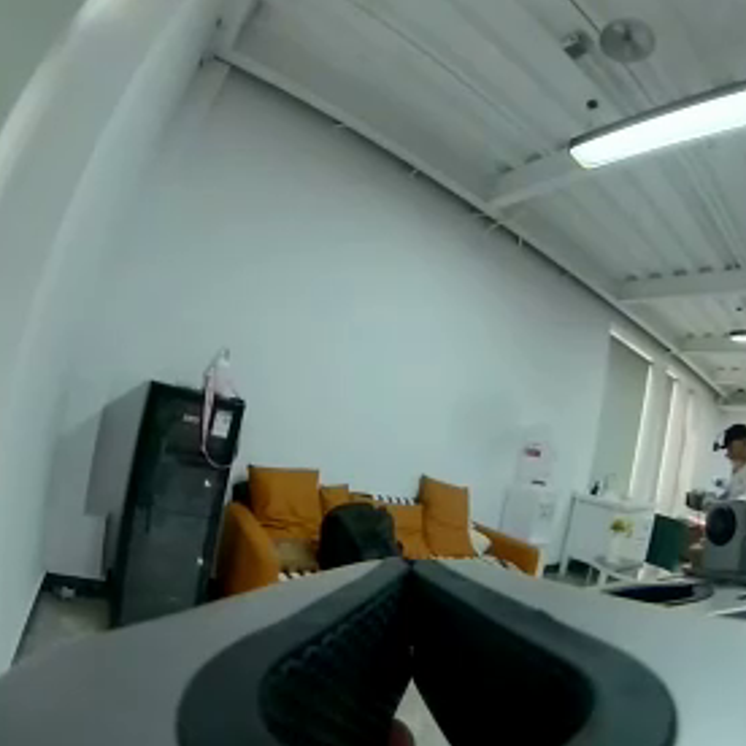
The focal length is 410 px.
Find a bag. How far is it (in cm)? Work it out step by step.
Position in the image: (358, 536)
Edge pixels: (319, 538), (397, 526)
Apparent span = √((397 - 319)² + (538 - 526)²) = 79 px
True span ≈ 33.2 cm
Distance from the camera = focal length · true span / apparent span = 410 · 33.2 / 79 = 172.3 cm
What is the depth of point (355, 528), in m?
1.587
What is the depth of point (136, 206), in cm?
154.7
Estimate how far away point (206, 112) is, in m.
1.687
